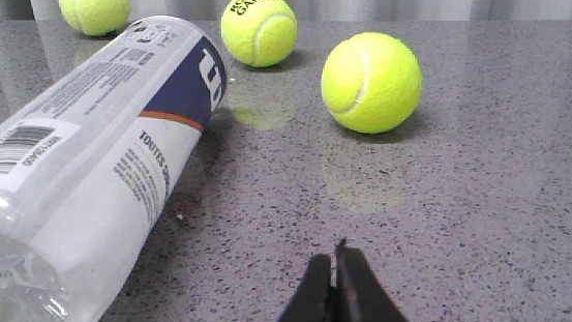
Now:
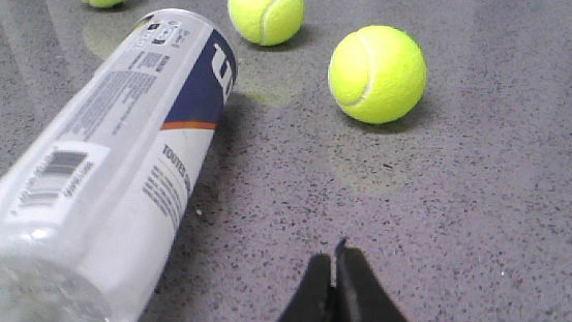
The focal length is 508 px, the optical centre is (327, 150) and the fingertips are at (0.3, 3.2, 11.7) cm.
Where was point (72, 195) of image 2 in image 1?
[32, 164]
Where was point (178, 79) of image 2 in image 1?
[162, 73]
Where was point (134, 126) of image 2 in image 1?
[110, 109]
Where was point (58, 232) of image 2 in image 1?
[11, 200]
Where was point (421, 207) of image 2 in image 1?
[420, 210]
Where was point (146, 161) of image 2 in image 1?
[120, 142]
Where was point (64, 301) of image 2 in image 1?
[16, 289]
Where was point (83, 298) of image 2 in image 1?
[37, 284]
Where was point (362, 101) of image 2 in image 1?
[356, 107]
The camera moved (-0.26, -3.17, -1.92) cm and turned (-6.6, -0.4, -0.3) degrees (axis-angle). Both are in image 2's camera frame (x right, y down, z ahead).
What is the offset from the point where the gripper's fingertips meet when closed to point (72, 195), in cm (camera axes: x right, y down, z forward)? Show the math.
Same point in image 1: (32, 164)
Lens distortion: small
Corrected for the turn = (32, 164) rotated by (6.6, 0.4, 0.3) degrees = (36, 104)
Parallax in y = 104 - 195 = -91 px
Pixels from centre = 104 - 150 = -46 px
Depth = (focal length × move down - pixels from centre × move ahead) / parallax = (508 × (-3.17) - (-46) × (-1.92)) / (-91) = (-1610.36 - 88.32) / (-91) = -1698.68 / (-91) = 18.7 cm
Right of the camera = (x - centre x) × depth / focal length = (72 - 327) × 18.7 / 508 = -9.4 cm
Down from the camera = (y - centre y) × depth / focal length = (195 - 150) × 18.7 / 508 = 1.7 cm
Offset = (right, down, depth) - fingertips = (-9.4, 1.7, 18.7) - (0.3, 3.2, 11.7) = (-9.7, -1.5, 7.0) cm
Between the fingers? no
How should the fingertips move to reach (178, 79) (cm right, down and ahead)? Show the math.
Same point in image 1: (162, 73)
Lens distortion: small
Corrected for the turn = (162, 73) rotated by (6.6, 0.4, 0.3) degrees = (162, 11)
Parallax in y = 11 - 79 = -68 px
Pixels from centre = 11 - 150 = -139 px
Depth = (focal length × move down - pixels from centre × move ahead) / parallax = (508 × (-3.17) - (-139) × (-1.92)) / (-68) = (-1610.36 - 266.88) / (-68) = -1877.24 / (-68) = 27.6 cm
Right of the camera = (x - centre x) × depth / focal length = (178 - 327) × 27.6 / 508 = -8.1 cm
Down from the camera = (y - centre y) × depth / focal length = (79 - 150) × 27.6 / 508 = -3.9 cm
Offset = (right, down, depth) - fingertips = (-8.1, -3.9, 27.6) - (0.3, 3.2, 11.7) = (-8.4, -7.1, 15.9) cm
Between the fingers? no
